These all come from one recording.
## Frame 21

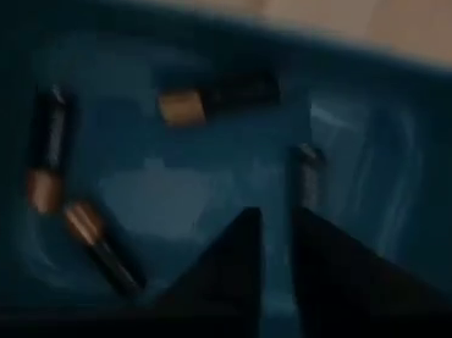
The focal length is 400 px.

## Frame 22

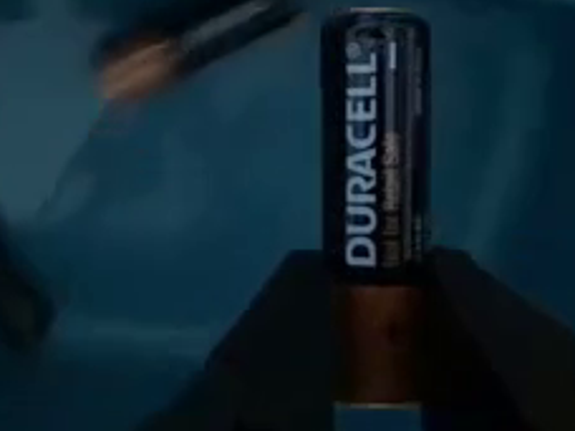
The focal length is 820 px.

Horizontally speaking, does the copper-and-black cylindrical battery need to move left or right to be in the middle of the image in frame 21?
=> Right
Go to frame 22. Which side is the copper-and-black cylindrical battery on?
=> Right
